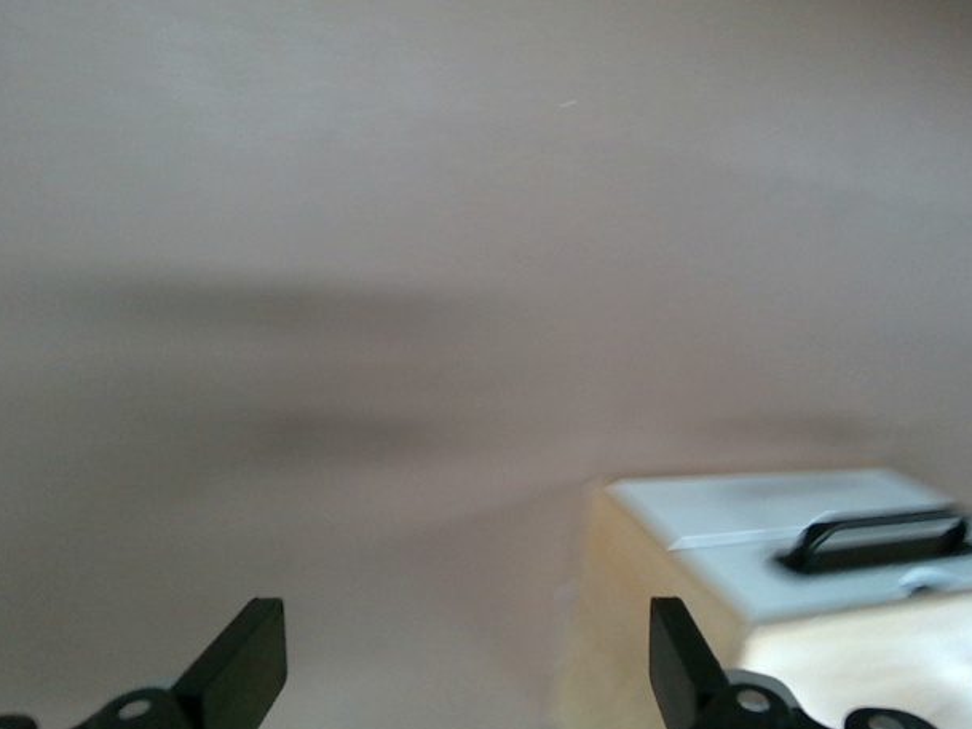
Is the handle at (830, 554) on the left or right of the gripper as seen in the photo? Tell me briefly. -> Right, I think.
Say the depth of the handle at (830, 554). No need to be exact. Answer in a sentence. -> Its depth is about 43 cm.
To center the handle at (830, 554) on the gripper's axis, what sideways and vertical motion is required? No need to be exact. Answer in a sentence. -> It's 23 cm right and 8 cm down.
